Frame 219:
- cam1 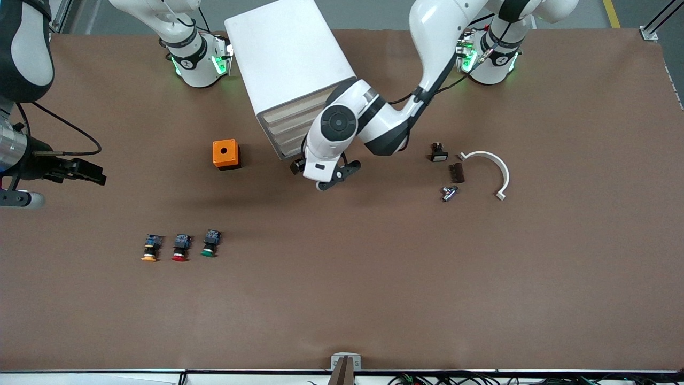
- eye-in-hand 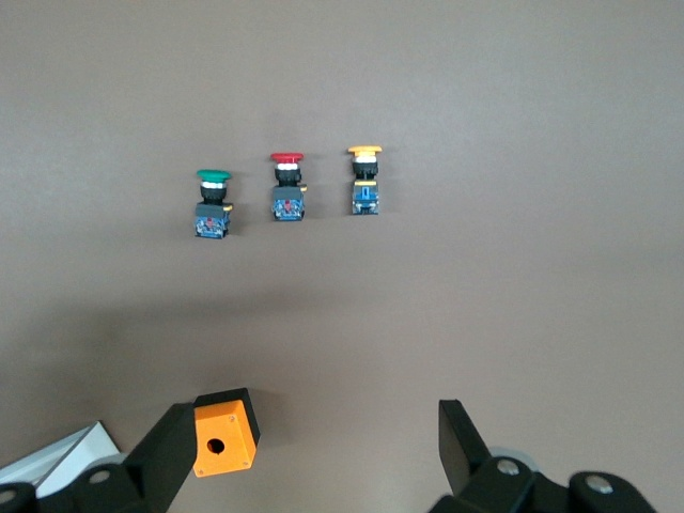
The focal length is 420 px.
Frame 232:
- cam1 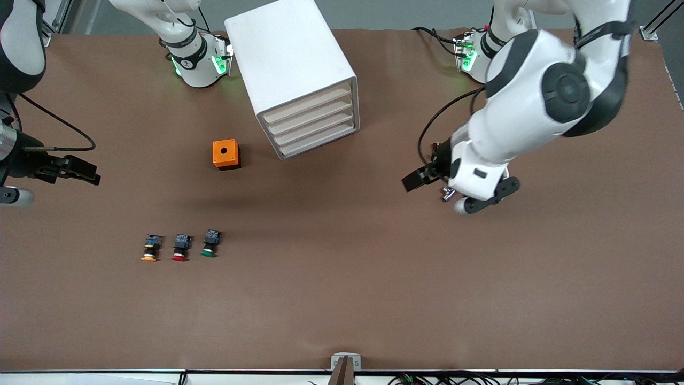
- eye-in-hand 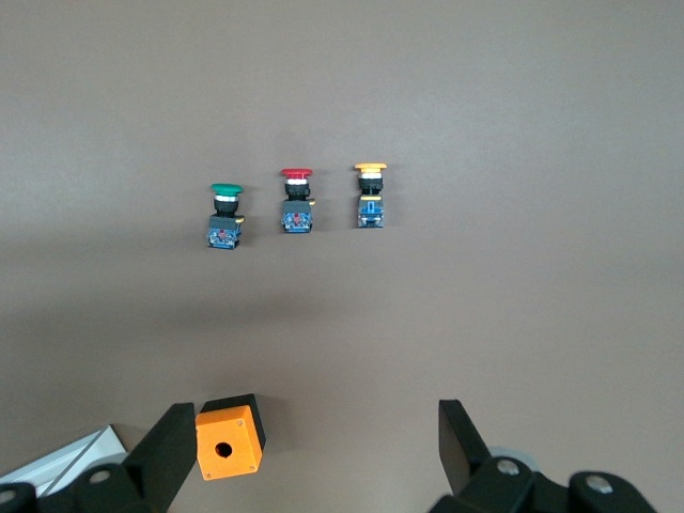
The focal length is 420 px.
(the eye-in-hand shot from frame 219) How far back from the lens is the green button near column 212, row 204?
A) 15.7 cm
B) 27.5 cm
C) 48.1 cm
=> C) 48.1 cm
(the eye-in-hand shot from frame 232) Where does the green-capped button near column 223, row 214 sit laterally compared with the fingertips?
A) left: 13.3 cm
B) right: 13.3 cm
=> A) left: 13.3 cm
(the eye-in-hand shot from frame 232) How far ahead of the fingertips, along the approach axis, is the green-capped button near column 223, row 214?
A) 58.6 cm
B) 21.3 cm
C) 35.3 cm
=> C) 35.3 cm
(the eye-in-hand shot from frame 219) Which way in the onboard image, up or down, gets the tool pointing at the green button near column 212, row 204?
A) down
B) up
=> B) up
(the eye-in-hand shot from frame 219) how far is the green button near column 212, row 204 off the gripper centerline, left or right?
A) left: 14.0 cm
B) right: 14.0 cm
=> A) left: 14.0 cm
